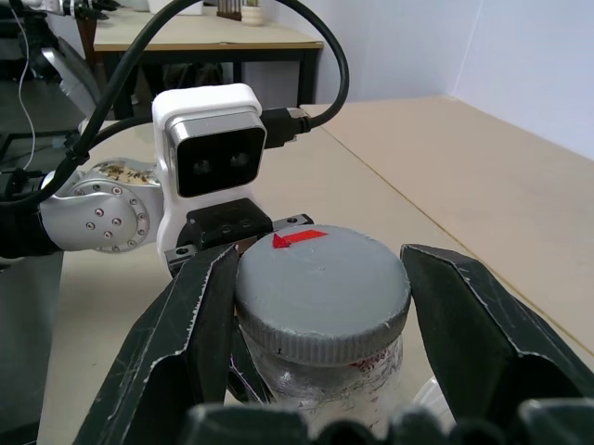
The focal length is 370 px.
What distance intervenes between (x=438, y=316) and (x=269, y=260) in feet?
0.151

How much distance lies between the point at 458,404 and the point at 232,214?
0.463 ft

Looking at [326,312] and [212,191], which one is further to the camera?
[212,191]

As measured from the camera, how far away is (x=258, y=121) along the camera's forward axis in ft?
0.544

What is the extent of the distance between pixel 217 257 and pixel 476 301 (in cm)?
5.5

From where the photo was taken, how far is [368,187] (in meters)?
0.525

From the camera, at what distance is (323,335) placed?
0.080 metres

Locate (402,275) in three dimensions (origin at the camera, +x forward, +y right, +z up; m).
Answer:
(0.097, 0.029, -0.015)

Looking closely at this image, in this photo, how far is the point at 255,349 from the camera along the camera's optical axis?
3.78 inches

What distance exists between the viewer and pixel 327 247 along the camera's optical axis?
0.357 ft

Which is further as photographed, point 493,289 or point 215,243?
point 215,243

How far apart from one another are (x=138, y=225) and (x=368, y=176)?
0.377m

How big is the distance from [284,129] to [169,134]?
62 mm

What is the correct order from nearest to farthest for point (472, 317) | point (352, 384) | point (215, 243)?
point (472, 317), point (352, 384), point (215, 243)

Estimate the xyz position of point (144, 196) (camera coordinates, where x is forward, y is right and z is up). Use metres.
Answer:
(0.245, -0.100, 0.016)

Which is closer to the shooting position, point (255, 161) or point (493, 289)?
point (493, 289)

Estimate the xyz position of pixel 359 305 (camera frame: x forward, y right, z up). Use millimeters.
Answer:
(87, 16, -20)

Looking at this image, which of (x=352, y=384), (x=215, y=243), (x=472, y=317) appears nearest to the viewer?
(x=472, y=317)

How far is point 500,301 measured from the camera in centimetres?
6.6

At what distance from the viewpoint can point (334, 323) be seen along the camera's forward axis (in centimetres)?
8.3

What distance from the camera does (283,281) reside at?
0.095 meters

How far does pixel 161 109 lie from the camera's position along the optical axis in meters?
0.157

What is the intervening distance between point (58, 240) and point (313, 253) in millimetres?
221
